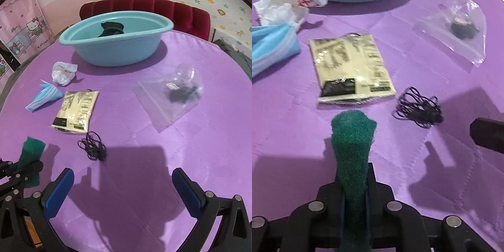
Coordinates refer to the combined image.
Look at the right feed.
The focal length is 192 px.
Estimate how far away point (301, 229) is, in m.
0.06
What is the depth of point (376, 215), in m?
0.07
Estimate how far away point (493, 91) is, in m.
0.20
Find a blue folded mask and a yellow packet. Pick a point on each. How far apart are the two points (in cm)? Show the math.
Blue folded mask: pixel (262, 53), depth ≈ 15.6 cm
Yellow packet: pixel (353, 69), depth ≈ 17.7 cm
Difference across the image ≈ 8.5 cm
Depth difference = 17.7 − 15.6 = 2.1 cm
Distance = √(difference across the image² + depth difference²) = √(8.5² + 2.1²) = 8.8 cm
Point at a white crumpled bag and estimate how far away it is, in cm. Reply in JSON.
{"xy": [287, 3], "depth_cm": 17.5}
